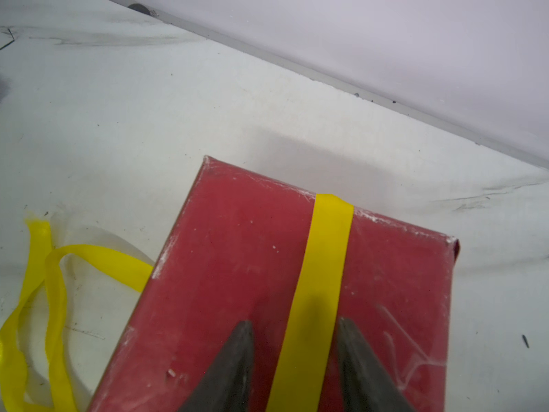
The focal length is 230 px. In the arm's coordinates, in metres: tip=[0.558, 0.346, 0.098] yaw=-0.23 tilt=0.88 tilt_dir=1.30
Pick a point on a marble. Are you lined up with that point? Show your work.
Marble: at (122, 96)
Going straight down, the gripper lands at: (294, 332)
Error right in the image ≈ -0.167 m
Error up in the image ≈ 0.185 m
Image right, in the arm's axes = (cos(yaw), sin(yaw)) = (cos(-0.23), sin(-0.23)) = (0.974, -0.228)
Image up, in the arm's axes = (-sin(yaw), cos(yaw)) = (0.228, 0.974)
Move = error right × image right + error up × image up = -0.167 × (0.974, -0.228) + 0.185 × (0.228, 0.974) = (-0.120, 0.218) m
Target = tip + move = (0.558, 0.346) + (-0.120, 0.218) = (0.438, 0.564) m
Length of the move = √((-0.120)² + 0.218²) = 0.249 m
Lined up (within 0.02 m)? 0.249 ≥ 0.02, so no
